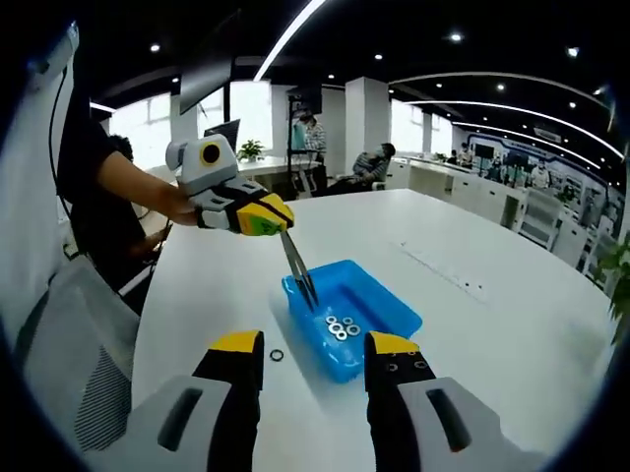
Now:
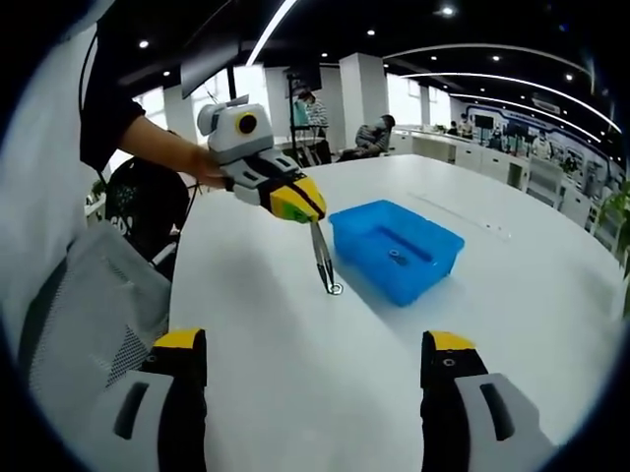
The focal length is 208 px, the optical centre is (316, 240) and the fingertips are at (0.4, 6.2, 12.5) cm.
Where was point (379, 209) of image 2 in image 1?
[344, 269]
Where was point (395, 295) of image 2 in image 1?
[333, 373]
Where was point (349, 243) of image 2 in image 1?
[304, 306]
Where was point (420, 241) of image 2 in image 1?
[380, 310]
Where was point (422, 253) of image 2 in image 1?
[380, 322]
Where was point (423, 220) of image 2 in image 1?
[384, 291]
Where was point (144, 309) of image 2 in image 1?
[115, 339]
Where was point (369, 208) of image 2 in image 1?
[334, 268]
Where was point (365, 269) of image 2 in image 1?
[311, 339]
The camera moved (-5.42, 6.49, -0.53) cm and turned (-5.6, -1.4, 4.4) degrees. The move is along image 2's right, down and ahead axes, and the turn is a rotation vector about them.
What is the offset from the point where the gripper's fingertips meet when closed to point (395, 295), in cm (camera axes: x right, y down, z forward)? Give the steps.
In image 1: (333, 373)
Lens distortion: too large to triangulate
Depth by eye ≈ 21.7 cm
Right of the camera ≈ 8.9 cm
Down from the camera ≈ 6.3 cm
Offset = (right, down, depth) - fingertips = (8.9, 6.3, 21.7) - (0.4, 6.2, 12.5) = (8.5, 0.1, 9.2) cm
Would the fingertips close on that exact spot? no
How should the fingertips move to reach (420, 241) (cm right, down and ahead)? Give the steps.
In image 1: (380, 310)
Lens distortion: too large to triangulate
Depth by eye ≈ 29.0 cm
Right of the camera ≈ 16.0 cm
Down from the camera ≈ 0.2 cm
Offset = (right, down, depth) - fingertips = (16.0, 0.2, 29.0) - (0.4, 6.2, 12.5) = (15.6, -6.0, 16.5) cm
Would the fingertips close on that exact spot? no
